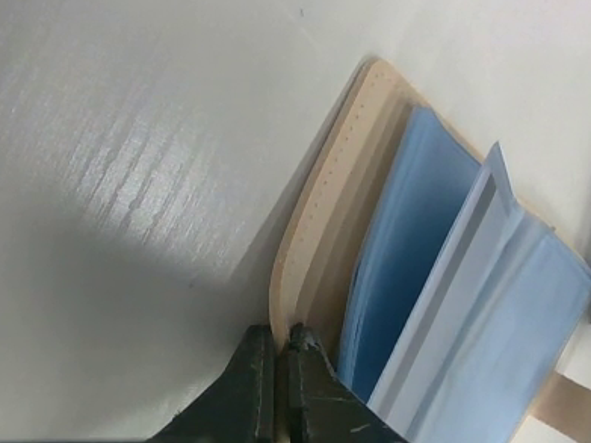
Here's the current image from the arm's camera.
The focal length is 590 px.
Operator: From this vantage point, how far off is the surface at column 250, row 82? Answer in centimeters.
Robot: About 12.9 cm
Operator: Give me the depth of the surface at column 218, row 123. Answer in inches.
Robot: About 5.0 in
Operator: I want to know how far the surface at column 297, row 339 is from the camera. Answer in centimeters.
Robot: About 13.0 cm
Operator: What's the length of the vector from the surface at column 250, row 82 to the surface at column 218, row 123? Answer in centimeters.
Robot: About 1.1 cm
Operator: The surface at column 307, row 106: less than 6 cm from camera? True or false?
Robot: False
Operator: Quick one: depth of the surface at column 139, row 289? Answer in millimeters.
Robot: About 126 mm
